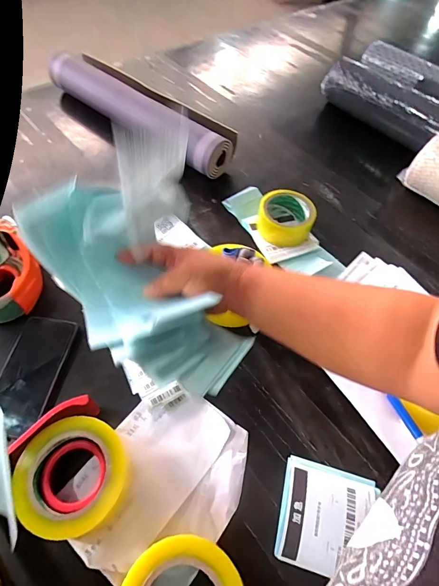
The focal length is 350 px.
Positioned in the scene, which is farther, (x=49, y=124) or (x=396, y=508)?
(x=49, y=124)

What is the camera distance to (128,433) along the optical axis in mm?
439

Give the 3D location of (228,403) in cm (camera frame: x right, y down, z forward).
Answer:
(1.2, 14.7, 46.4)

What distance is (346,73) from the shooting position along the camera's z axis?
798 millimetres

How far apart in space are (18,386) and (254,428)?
31.2cm

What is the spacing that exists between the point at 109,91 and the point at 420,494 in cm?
86.0

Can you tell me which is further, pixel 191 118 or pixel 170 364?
pixel 191 118

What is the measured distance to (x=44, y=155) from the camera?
0.721 metres

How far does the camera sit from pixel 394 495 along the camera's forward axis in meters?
0.240

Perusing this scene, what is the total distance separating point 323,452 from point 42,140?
2.618ft

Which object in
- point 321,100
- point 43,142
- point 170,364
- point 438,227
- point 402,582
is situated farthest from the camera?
point 321,100

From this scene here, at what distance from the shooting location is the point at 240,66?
101.5 cm

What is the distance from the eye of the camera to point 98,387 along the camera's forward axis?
0.479 meters

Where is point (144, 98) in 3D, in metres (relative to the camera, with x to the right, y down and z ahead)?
(-0.155, -0.403, 0.722)

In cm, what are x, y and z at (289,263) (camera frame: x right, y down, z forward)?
(11.8, -4.9, 58.9)

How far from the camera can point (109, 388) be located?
47.8cm

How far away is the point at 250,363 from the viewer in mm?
495

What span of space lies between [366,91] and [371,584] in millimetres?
884

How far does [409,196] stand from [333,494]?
0.583 meters

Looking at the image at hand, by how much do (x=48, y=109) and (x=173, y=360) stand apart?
0.768 m

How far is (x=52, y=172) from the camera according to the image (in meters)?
0.697

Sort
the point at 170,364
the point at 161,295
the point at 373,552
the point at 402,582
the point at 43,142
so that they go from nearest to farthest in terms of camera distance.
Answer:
1. the point at 402,582
2. the point at 373,552
3. the point at 170,364
4. the point at 161,295
5. the point at 43,142

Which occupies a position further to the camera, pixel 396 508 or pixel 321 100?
pixel 321 100
